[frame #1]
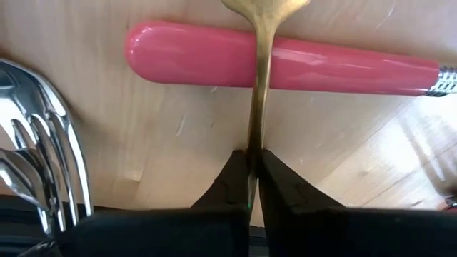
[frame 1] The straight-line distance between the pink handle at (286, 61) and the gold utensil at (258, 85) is 1.1cm.
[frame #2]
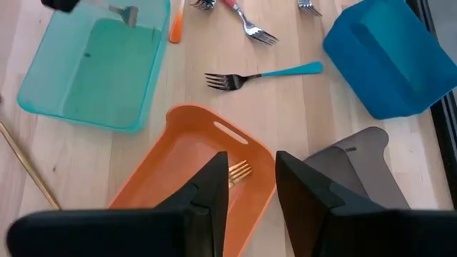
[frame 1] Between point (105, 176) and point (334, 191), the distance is 12.5cm.
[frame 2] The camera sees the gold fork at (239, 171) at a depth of 31.6cm.
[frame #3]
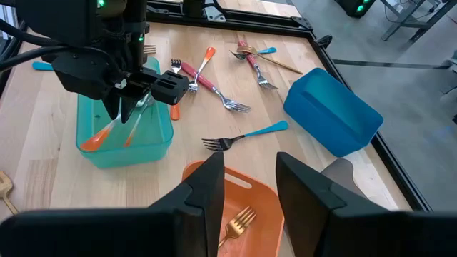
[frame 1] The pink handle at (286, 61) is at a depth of 7.0cm.
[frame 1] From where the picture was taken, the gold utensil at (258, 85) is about 7.5cm away.
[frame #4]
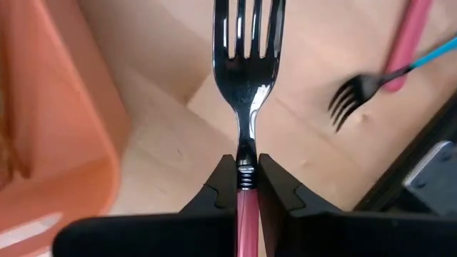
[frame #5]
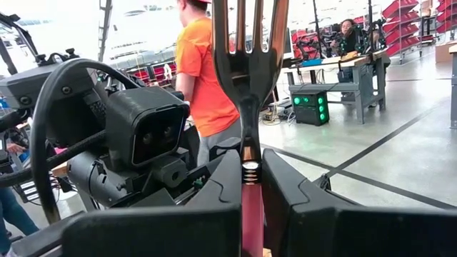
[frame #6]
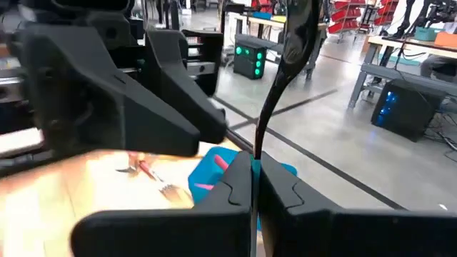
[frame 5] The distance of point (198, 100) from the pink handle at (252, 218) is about 120.4cm.
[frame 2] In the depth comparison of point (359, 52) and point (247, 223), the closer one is point (247, 223).
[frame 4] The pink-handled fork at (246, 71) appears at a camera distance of 9.4cm.
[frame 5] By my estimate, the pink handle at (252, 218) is 9.6cm from the camera.
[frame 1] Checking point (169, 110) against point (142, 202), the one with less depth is point (169, 110).
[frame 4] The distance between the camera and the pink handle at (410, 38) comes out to 18.3cm.
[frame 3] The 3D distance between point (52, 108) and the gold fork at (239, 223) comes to 35.9cm.
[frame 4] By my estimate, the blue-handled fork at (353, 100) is 19.2cm from the camera.
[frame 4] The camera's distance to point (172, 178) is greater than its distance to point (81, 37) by 7.0cm.
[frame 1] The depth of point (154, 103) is 8.7cm.
